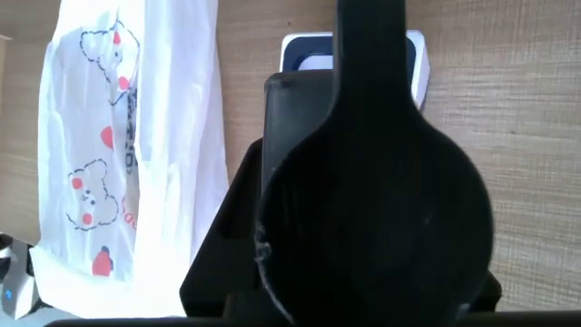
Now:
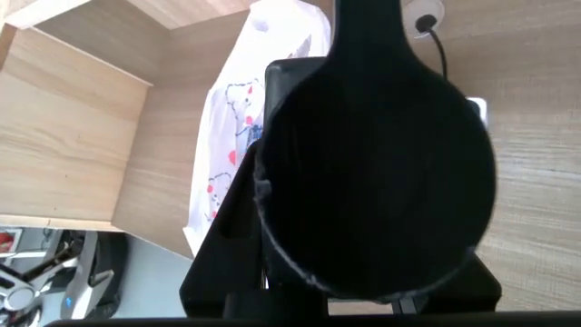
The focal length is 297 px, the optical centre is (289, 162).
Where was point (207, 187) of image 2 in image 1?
[72, 181]
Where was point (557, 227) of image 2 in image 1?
[516, 211]
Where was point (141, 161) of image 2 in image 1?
[15, 143]
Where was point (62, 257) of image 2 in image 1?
out of view
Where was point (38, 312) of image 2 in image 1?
out of view
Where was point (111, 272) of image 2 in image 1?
hidden
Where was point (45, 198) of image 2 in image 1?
out of view
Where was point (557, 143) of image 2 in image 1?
[520, 93]
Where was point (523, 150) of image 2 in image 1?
[476, 106]
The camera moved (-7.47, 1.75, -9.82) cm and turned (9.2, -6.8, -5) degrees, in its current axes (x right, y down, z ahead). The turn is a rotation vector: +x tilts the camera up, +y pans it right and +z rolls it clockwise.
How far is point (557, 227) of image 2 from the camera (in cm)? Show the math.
Match in image 1: (516, 211)
Lens distortion: small
Corrected for the turn = (516, 211) rotated by (-9.2, 6.8, 5) degrees = (583, 295)
Shift in y = 295 − 227 = 68 px
Pixels from centre = 295 − 162 = 133 px
Depth = (focal length × move down − pixels from centre × move ahead) ÷ shift = (297 × 1.75 − 133 × (-9.82)) ÷ 68 = (519.75 − (-1306.06)) ÷ 68 = 1825.81 ÷ 68 = 26.9 cm
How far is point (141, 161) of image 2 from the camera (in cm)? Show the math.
Match in image 1: (15, 143)
Lens distortion: small
Corrected for the turn = (15, 143) rotated by (-9.2, 6.8, 5) degrees = (75, 170)
Shift in x = 75 − 141 = -66 px
Pixels from centre = 75 − 289 = -214 px
Depth = (focal length × move right − pixels from centre × move ahead) ÷ shift = (297 × (-7.47) − (-214) × (-9.82)) ÷ (-66) = (-2218.59 − 2101.48) ÷ (-66) = -4320.07 ÷ (-66) = 65.5 cm
